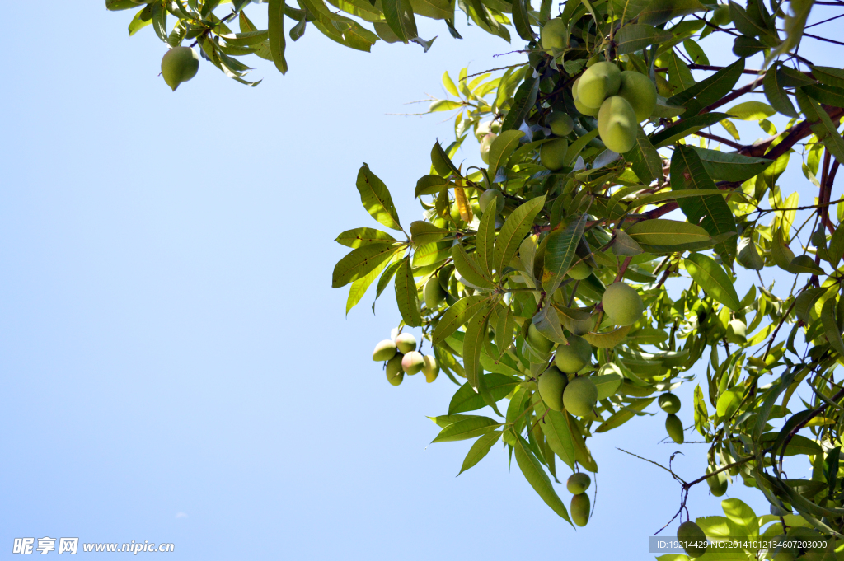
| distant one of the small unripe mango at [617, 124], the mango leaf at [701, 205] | the mango leaf |
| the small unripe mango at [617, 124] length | 7.4 cm |
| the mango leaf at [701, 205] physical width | 6.0 cm |
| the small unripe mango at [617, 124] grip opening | 5.2 cm |
